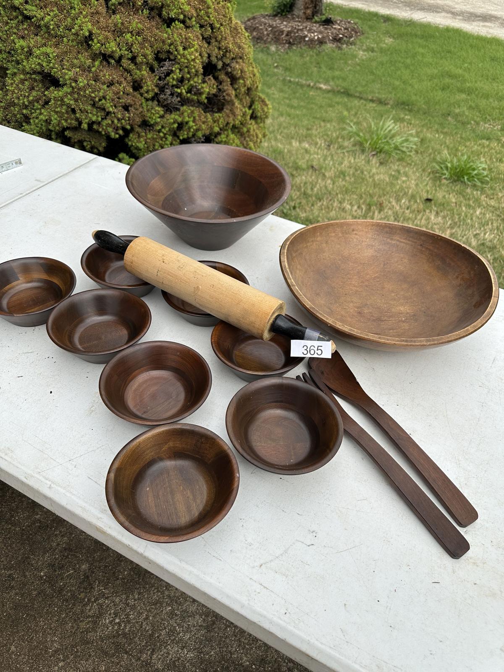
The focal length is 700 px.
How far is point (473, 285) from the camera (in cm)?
105.7
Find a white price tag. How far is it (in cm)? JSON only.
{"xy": [311, 349], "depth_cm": 94.2}
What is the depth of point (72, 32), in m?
1.59
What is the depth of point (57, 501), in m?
0.87
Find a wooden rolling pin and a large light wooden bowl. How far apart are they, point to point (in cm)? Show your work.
Wooden rolling pin: at (208, 289), depth ≈ 100.8 cm
Large light wooden bowl: at (389, 282), depth ≈ 112.2 cm
Difference in the image plane ≈ 28.2 cm
Depth difference = 112.2 - 100.8 = 11.4 cm
Total distance = √(difference in the image plane² + depth difference²) = √(28.2² + 11.4²) = 30.4 cm
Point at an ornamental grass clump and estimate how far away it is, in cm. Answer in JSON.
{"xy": [383, 138], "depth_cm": 274.6}
